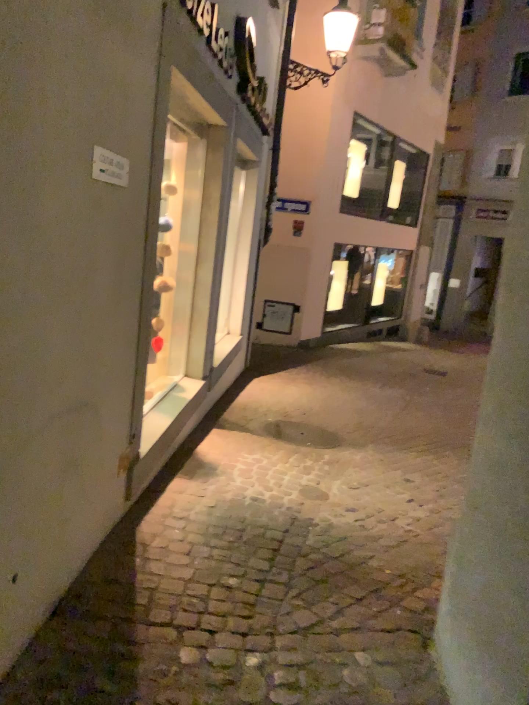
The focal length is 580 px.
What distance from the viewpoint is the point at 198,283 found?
4.49 metres

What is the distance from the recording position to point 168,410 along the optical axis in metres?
3.79

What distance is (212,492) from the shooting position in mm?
3320

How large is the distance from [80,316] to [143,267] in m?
0.73

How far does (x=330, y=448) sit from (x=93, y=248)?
296 cm

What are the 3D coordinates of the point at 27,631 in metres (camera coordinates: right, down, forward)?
(-0.74, 0.90, 1.84)

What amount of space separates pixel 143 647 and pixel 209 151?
11.0 feet

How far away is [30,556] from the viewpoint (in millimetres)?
1757

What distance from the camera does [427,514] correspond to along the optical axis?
3.30m

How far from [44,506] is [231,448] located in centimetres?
237

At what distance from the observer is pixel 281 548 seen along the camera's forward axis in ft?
9.20

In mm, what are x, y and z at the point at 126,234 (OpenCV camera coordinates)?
(-546, -442, 2332)

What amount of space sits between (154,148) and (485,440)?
69.5 inches

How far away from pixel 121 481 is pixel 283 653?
1.10 meters

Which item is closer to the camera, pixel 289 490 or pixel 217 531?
pixel 217 531

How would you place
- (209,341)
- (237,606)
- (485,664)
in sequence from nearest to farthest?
1. (485,664)
2. (237,606)
3. (209,341)

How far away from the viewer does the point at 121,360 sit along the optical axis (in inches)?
98.0

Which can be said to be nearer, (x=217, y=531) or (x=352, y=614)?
(x=352, y=614)

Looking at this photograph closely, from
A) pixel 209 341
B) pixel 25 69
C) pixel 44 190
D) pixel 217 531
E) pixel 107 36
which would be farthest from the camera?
pixel 209 341

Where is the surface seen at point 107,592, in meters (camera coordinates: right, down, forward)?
(-0.60, 0.95, 2.24)

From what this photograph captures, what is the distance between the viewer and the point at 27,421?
64.8 inches

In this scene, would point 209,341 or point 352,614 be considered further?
point 209,341

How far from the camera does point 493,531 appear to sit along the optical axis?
172 cm
